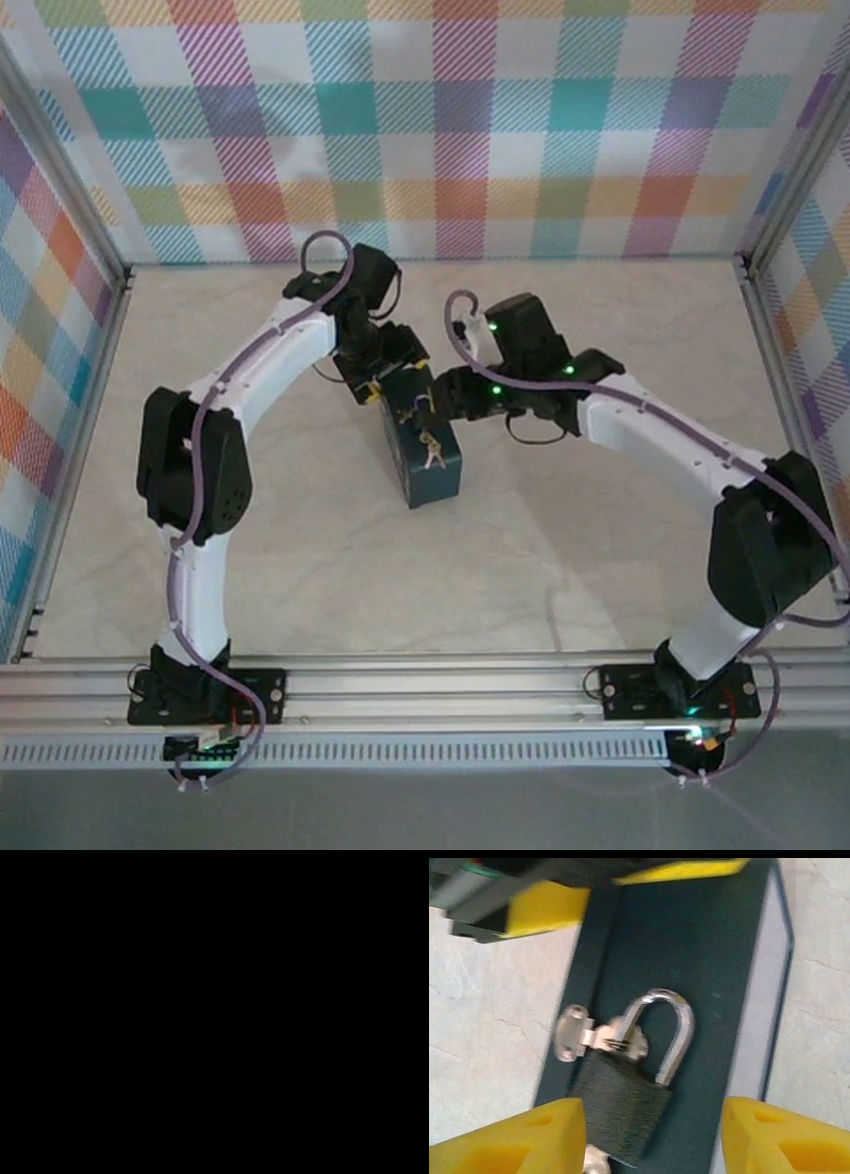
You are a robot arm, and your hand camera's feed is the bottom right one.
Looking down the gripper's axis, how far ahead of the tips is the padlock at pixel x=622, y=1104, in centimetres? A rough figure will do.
Around 3 centimetres

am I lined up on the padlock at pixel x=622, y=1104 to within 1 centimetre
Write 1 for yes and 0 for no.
0

